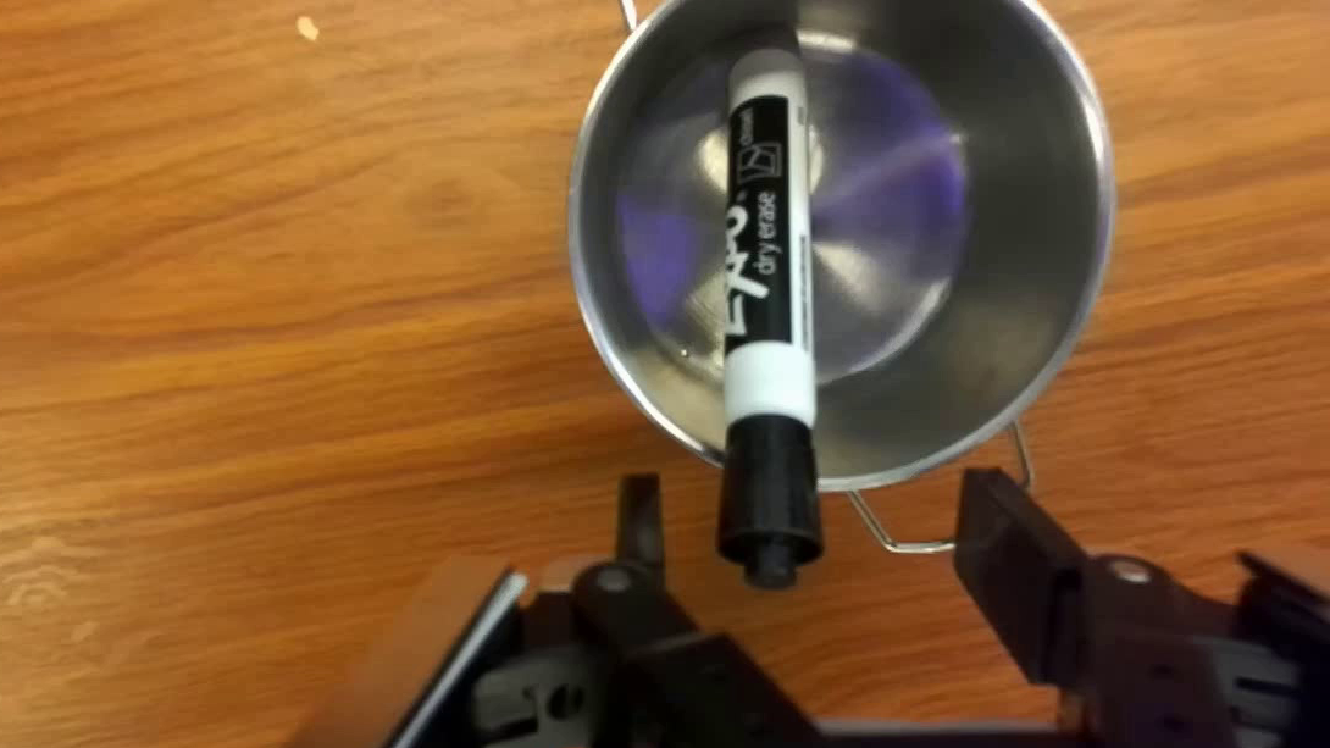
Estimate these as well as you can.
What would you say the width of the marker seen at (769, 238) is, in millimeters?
16mm.
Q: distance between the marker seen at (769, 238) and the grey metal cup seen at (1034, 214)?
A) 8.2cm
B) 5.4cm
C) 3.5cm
B
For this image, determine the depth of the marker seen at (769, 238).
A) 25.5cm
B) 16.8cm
B
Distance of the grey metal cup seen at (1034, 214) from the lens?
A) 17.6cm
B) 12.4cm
A
